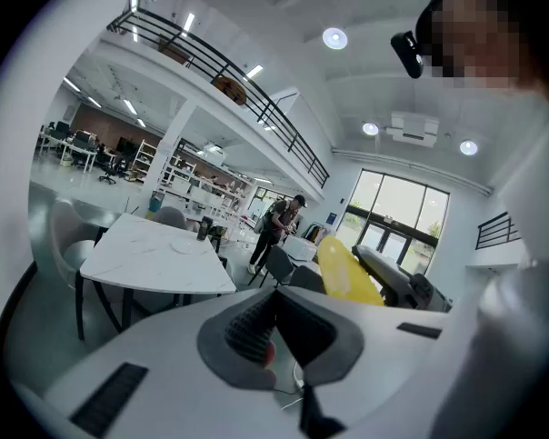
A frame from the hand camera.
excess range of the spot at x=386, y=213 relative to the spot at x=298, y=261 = 2.3 metres
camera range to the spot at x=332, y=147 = 5.3 metres
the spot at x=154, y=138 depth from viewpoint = 4.7 metres
